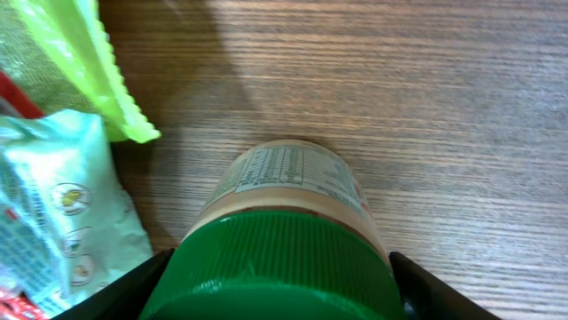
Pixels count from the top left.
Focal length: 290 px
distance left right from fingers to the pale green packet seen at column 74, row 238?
Probably 8 cm to the left.
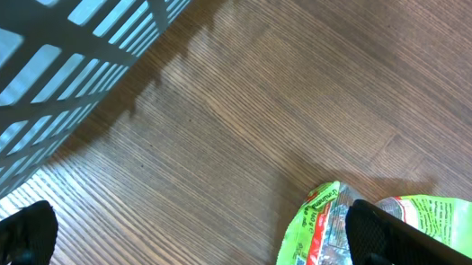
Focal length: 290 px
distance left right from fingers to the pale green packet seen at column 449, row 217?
Probably 23 cm to the right.
